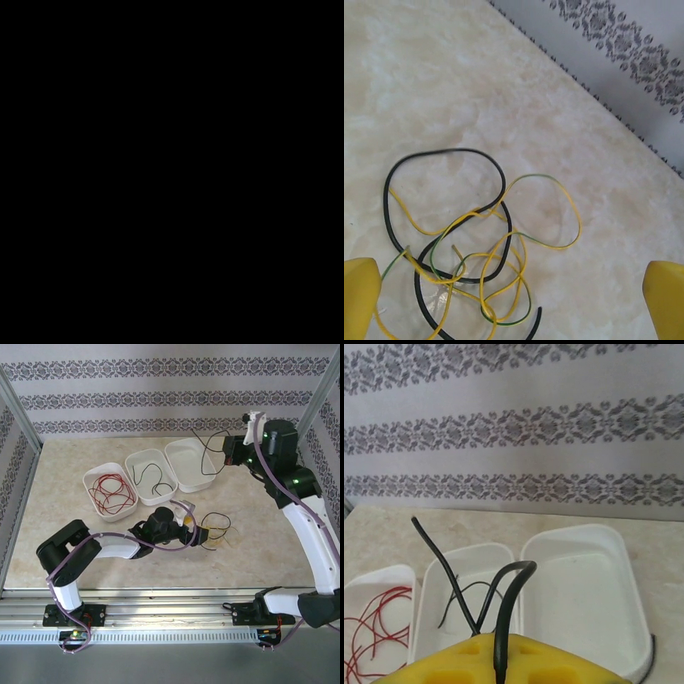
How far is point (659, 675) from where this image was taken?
1.416ft

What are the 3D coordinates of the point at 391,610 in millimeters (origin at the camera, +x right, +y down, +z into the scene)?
(-235, 184, 610)

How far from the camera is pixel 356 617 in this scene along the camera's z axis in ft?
1.967

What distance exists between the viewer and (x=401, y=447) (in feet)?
2.219

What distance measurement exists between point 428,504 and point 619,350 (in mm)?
532

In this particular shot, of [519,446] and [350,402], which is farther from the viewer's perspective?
[350,402]

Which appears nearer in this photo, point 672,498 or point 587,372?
point 587,372

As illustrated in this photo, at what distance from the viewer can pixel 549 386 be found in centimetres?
48.8

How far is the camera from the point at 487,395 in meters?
0.528

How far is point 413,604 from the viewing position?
0.530 meters

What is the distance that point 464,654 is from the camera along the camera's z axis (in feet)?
0.249

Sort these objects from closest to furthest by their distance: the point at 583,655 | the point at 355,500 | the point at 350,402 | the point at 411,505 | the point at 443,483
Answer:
the point at 583,655
the point at 350,402
the point at 443,483
the point at 411,505
the point at 355,500

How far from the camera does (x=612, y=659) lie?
1.498 ft

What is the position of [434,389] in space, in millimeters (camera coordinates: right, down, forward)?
(-134, -208, 550)

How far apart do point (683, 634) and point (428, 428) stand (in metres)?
0.537

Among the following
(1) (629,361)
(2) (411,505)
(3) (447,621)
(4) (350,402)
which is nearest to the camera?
(1) (629,361)

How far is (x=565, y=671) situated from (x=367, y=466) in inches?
31.06

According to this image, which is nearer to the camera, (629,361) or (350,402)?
(629,361)

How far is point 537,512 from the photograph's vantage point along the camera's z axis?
69.4cm

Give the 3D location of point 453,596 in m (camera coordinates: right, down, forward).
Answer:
(-0.111, 0.151, 0.592)

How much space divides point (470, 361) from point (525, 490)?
0.259 m

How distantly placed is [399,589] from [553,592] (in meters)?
0.304

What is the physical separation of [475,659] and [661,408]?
1.564 feet
